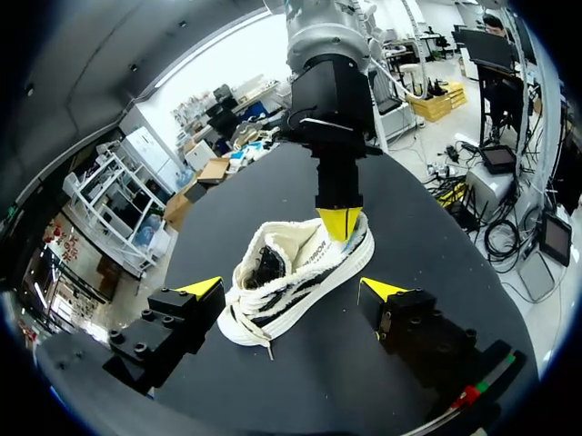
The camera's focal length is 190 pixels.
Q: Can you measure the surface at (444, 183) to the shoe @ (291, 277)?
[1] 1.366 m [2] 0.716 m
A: [1]
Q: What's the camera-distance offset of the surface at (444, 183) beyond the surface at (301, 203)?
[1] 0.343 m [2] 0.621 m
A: [2]
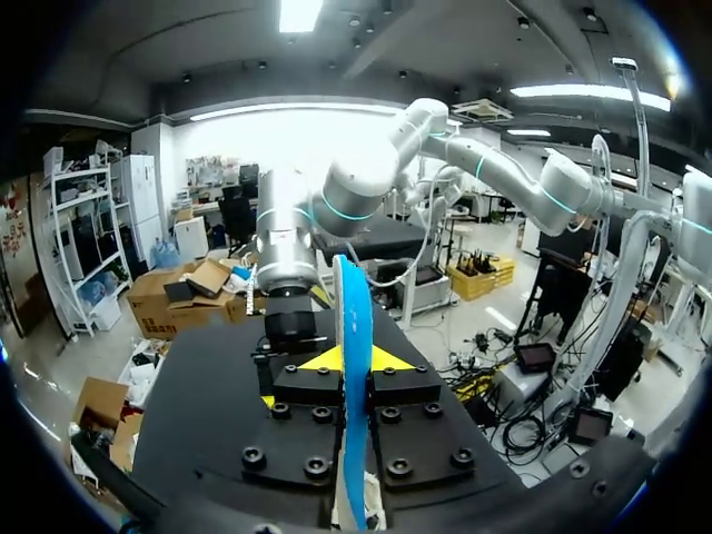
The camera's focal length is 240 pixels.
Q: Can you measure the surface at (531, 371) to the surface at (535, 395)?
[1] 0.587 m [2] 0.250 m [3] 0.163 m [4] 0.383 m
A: [3]
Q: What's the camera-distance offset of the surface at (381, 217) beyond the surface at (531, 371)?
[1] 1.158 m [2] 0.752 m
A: [1]
